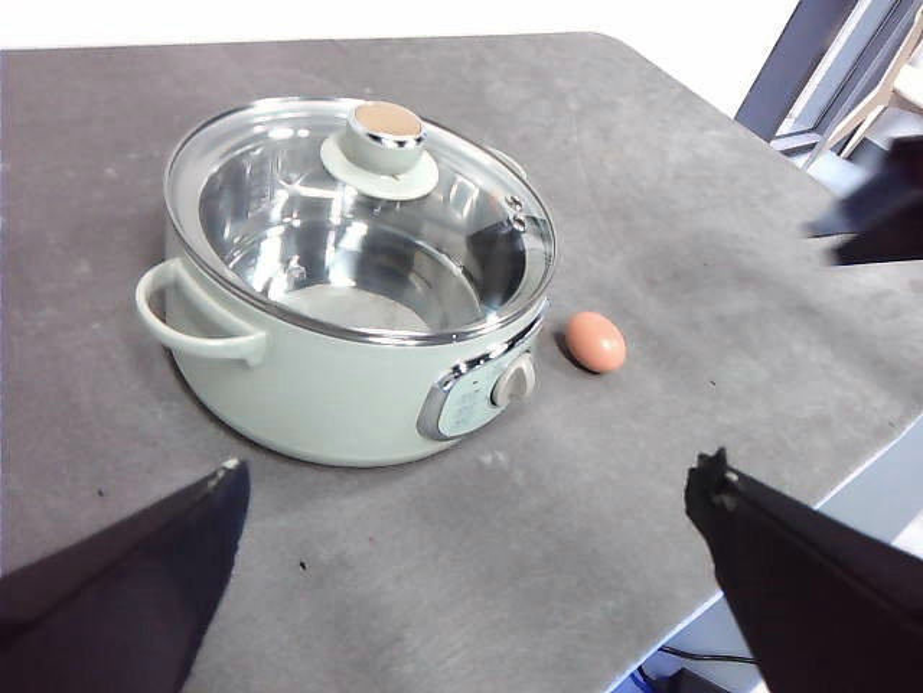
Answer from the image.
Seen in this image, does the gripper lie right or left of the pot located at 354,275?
right
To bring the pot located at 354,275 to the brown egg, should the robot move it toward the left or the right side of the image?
right
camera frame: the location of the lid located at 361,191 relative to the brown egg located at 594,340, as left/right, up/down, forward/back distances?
left by 16.6 cm, then up by 8.2 cm, then back by 17.7 cm
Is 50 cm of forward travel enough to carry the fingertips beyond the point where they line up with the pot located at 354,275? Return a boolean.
true
